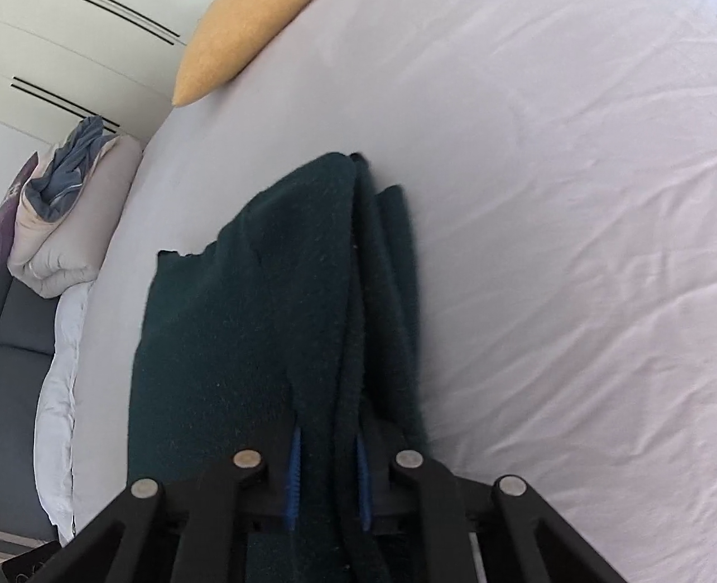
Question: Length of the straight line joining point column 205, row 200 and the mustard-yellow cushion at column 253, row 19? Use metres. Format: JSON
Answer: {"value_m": 0.347}

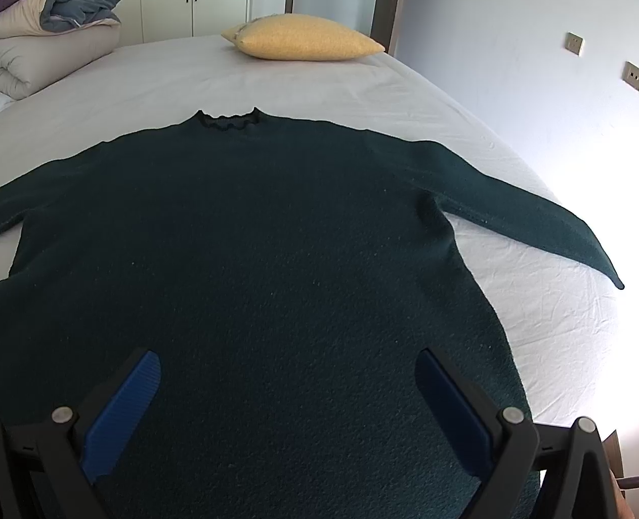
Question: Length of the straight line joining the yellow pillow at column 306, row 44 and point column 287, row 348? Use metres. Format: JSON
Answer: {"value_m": 0.763}

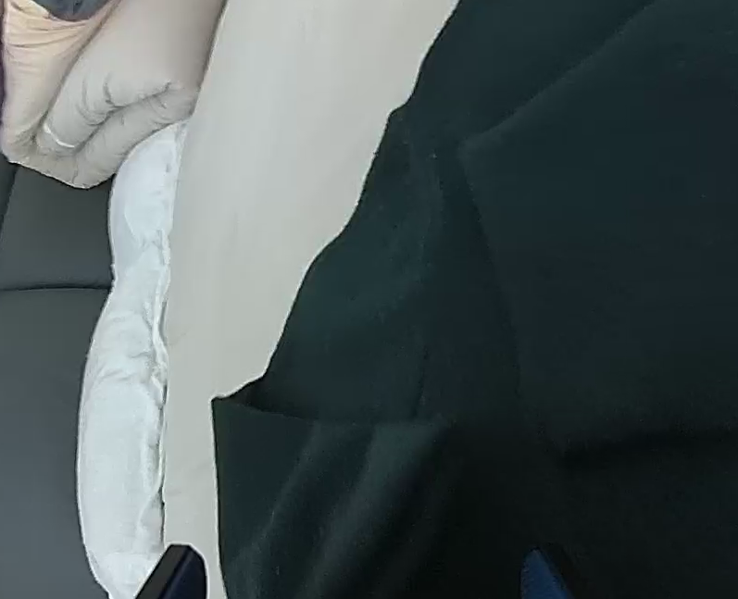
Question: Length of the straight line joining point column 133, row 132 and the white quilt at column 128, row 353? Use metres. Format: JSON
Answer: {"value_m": 0.496}

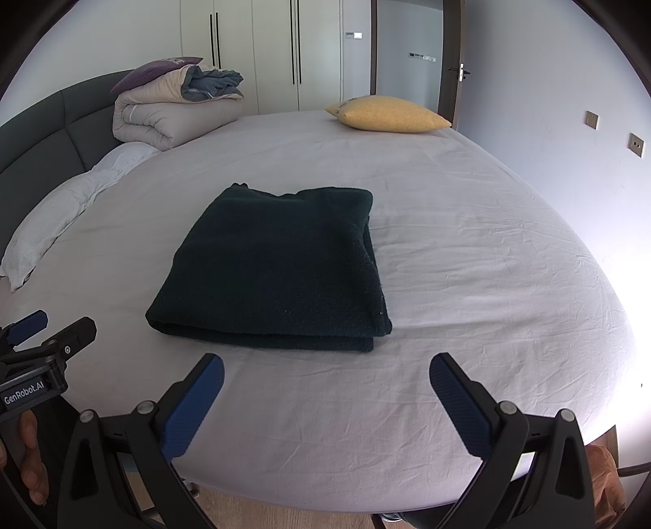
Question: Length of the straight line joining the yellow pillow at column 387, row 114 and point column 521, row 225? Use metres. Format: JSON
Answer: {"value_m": 0.645}

